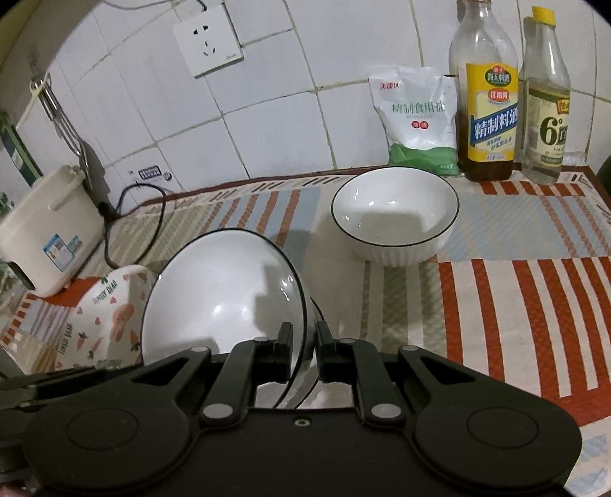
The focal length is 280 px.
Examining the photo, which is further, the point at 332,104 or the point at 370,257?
the point at 332,104

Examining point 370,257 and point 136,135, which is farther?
point 136,135

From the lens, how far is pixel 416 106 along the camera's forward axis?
0.994ft

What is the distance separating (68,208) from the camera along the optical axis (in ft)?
1.432

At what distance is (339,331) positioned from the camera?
24.2 cm

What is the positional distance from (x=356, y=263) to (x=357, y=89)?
24.0cm

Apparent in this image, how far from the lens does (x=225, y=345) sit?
18.0 centimetres

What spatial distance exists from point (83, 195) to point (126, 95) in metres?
0.256

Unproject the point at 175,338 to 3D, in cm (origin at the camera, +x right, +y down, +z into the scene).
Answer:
(-8.0, 4.7, 16.5)

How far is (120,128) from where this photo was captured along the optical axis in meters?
0.421

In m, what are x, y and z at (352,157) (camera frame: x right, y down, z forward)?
(0.079, -0.165, 0.410)

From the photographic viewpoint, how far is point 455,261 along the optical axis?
9.90 inches

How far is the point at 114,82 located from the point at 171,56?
0.449ft

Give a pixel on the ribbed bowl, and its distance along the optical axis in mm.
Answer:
(395, 214), 293 mm

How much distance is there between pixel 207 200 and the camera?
1.552 ft

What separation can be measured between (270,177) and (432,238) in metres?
0.323

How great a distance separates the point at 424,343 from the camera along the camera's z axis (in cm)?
21.0

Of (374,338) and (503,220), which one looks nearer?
(374,338)
